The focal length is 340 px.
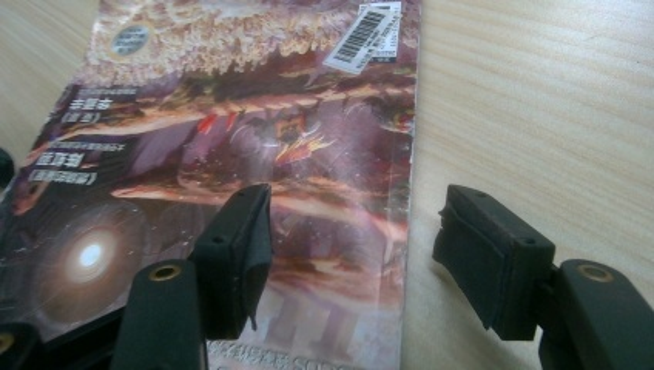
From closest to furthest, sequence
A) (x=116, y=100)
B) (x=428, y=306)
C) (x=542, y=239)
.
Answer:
1. (x=542, y=239)
2. (x=428, y=306)
3. (x=116, y=100)

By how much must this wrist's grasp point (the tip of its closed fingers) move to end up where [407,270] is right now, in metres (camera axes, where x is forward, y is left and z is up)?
(0.000, -0.019, -0.020)

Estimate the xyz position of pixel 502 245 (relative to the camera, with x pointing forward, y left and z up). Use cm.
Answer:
(6.9, -3.7, -1.2)

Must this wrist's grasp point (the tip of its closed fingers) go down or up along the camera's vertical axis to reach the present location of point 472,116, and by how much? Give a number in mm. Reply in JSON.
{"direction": "up", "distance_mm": 36}

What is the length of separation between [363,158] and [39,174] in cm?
15.6

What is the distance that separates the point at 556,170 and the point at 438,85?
2.15 inches

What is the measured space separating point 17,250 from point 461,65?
20.7 centimetres

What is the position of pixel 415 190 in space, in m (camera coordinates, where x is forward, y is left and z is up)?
(0.124, -0.033, -0.002)

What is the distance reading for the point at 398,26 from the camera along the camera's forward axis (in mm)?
150

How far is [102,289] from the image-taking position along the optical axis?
0.416ft

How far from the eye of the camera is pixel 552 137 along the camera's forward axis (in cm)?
12.1

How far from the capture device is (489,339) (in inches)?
3.91

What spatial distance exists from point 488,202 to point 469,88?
0.240ft

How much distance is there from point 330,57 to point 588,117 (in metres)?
0.104

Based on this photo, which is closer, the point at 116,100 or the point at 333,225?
the point at 333,225

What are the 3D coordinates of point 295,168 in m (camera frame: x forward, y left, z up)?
(0.131, 0.012, 0.007)

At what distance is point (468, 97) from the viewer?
0.135 m

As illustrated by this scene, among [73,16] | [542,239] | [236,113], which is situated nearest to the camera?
[542,239]

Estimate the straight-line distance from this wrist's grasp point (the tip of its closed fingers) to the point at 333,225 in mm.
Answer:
10

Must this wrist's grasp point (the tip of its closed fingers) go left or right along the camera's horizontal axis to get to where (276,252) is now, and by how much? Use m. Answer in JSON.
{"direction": "left", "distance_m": 0.026}

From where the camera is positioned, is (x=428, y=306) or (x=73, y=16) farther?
(x=73, y=16)

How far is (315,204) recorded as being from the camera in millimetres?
122

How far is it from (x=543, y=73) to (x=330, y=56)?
88 mm

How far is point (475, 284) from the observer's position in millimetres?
78

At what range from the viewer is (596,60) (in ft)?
0.429

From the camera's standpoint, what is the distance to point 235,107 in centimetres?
15.3

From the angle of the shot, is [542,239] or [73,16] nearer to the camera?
[542,239]
